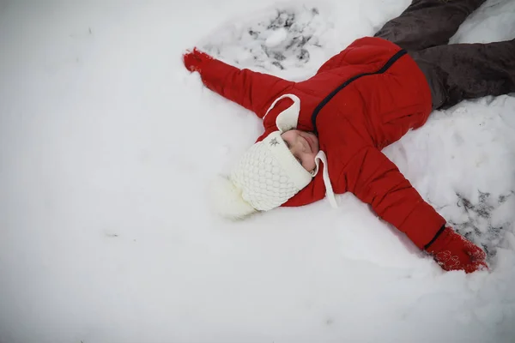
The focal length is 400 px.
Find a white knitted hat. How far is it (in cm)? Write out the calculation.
Pixel: (263, 173)
Edge pixels: (229, 217), (299, 99)
Apparent size = √((299 - 229)² + (217 - 99)²) = 137 px
Physical size ≈ 36.2 cm
Distance from the camera = focal length × physical size / apparent size = 400 × 36.2 / 137 = 105.7 cm
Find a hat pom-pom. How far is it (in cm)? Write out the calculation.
Pixel: (228, 199)
Edge pixels: (212, 181), (245, 217)
Apparent size = √((245 - 212)² + (217 - 181)²) = 49 px
Physical size ≈ 13.5 cm
Distance from the camera = focal length × physical size / apparent size = 400 × 13.5 / 49 = 110.2 cm
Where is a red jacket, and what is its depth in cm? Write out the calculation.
Pixel: (350, 124)
Edge pixels: (213, 59), (445, 220)
Apparent size = √((445 - 213)² + (220 - 59)²) = 282 px
Physical size ≈ 82.7 cm
Distance from the camera = focal length × physical size / apparent size = 400 × 82.7 / 282 = 117.3 cm
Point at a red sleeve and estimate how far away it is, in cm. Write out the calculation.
Pixel: (392, 195)
Edge pixels: (353, 158), (433, 237)
Apparent size = √((433 - 353)² + (237 - 158)²) = 112 px
Physical size ≈ 30.5 cm
Distance from the camera = focal length × physical size / apparent size = 400 × 30.5 / 112 = 108.9 cm
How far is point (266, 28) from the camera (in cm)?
139.8
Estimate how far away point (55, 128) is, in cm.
123.7
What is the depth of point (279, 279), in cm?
108.9
